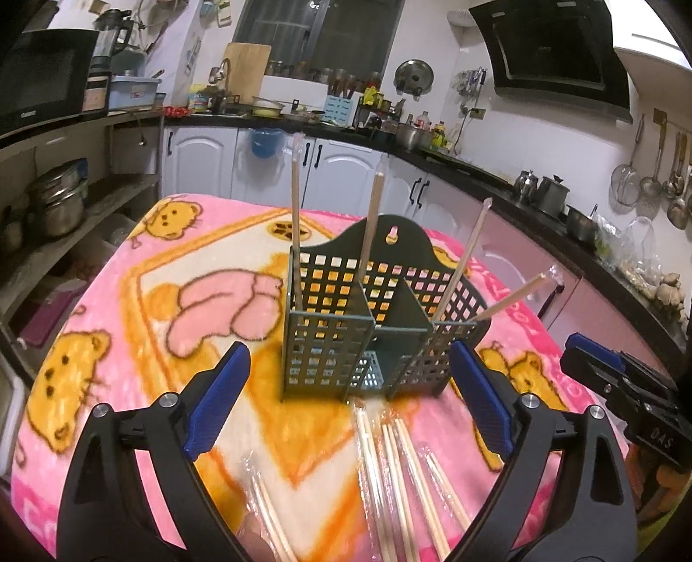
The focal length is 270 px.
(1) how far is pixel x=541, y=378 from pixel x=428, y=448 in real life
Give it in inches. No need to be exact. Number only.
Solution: 10
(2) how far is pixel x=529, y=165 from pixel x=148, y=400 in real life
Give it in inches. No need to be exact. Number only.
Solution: 62
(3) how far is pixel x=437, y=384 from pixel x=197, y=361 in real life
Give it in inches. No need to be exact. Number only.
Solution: 10
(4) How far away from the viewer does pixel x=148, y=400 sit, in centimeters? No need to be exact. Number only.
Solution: 18
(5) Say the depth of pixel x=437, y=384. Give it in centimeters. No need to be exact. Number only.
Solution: 27
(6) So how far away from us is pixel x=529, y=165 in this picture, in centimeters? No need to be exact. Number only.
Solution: 104
